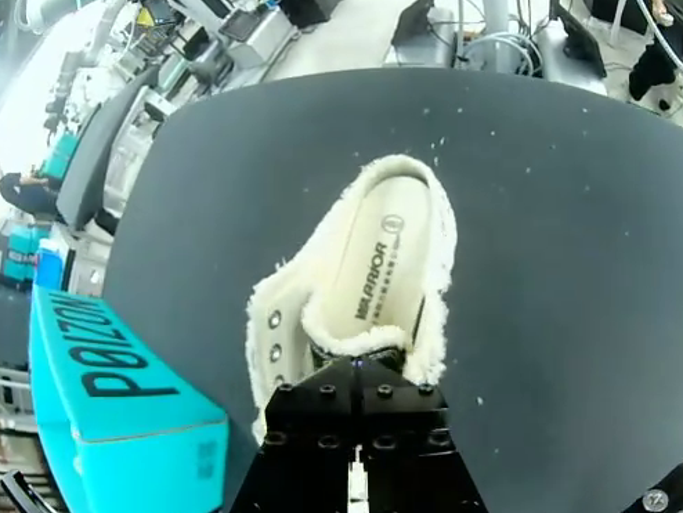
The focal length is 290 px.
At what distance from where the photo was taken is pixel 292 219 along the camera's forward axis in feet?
0.852

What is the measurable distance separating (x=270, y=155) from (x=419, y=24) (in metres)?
0.919

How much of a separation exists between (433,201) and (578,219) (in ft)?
0.390

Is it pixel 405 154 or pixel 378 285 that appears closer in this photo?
pixel 378 285

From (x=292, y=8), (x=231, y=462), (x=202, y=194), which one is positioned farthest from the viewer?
(x=292, y=8)

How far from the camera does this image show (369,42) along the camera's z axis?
132.9 centimetres

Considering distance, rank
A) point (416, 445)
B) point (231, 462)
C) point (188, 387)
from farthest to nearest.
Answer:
point (188, 387), point (231, 462), point (416, 445)

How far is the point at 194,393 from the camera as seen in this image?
251mm

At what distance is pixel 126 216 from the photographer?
0.437 m

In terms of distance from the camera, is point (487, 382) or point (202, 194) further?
point (202, 194)

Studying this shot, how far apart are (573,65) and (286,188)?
100.2 cm

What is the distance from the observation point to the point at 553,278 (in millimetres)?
161

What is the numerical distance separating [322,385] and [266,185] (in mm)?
239

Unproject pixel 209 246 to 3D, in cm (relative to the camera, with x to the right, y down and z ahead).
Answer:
(-14.6, -1.1, 30.0)

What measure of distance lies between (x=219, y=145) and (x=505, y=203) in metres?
0.344

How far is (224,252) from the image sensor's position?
0.940 feet

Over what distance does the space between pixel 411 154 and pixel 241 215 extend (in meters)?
0.179

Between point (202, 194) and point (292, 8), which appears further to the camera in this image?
point (292, 8)

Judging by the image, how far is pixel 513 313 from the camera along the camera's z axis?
0.552ft

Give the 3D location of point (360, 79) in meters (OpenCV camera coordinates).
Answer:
(0.018, -0.194, 0.278)

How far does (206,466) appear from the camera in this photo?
0.201 meters

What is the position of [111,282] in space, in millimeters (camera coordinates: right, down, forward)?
(-422, 48, 410)

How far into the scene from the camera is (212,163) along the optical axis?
13.47 inches
